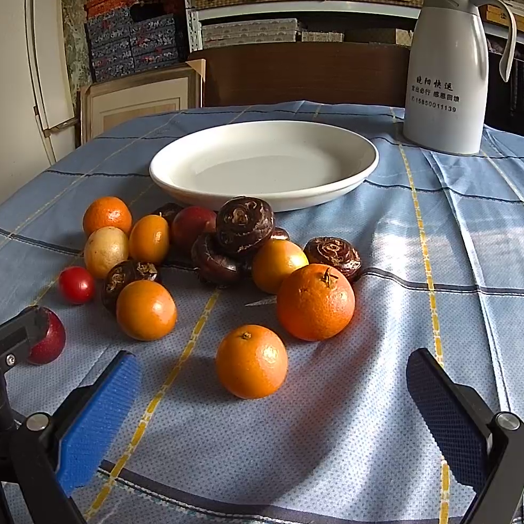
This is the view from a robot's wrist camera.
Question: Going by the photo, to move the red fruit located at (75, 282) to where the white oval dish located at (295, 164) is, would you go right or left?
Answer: right

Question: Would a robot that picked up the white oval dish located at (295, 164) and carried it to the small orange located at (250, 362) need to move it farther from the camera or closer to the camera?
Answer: closer

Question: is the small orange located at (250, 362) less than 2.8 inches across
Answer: yes

